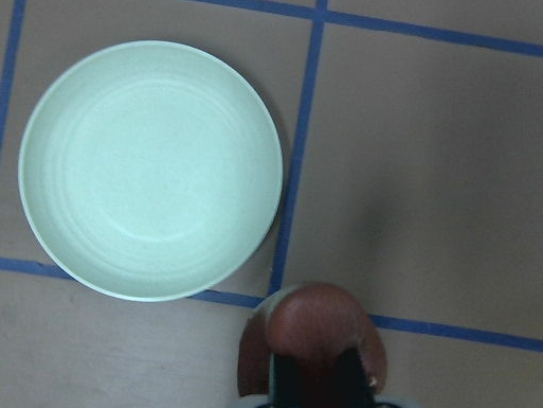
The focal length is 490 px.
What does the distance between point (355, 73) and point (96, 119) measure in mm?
212

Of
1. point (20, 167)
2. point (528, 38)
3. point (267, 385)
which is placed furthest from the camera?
point (528, 38)

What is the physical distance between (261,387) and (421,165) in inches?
11.60

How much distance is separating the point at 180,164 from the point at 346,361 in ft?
0.921

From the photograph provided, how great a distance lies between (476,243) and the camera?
0.405m

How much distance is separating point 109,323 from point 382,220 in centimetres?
24.0

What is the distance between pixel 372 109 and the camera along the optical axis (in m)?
0.401

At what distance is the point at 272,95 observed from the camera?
1.312 ft

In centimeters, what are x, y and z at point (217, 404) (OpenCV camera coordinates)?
(-4.5, 16.5, 40.7)

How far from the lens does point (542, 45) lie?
40.0 cm

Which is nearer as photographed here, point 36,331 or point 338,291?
point 338,291

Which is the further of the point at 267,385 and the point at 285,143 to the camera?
the point at 285,143

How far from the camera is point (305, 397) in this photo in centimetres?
14.2

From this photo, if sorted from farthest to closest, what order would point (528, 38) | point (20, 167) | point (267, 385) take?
point (528, 38) → point (20, 167) → point (267, 385)

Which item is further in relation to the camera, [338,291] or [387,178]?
[387,178]

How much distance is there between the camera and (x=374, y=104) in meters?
0.401

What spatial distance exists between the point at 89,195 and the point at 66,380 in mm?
155

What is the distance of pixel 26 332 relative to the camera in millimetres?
405

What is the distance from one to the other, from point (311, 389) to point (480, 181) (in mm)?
314

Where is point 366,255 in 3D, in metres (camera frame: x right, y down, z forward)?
(0.079, 0.043, 0.404)

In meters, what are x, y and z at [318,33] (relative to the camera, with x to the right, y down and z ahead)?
(0.038, -0.140, 0.399)

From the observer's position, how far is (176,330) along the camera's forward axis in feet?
1.331

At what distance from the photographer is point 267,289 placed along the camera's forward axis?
0.404m
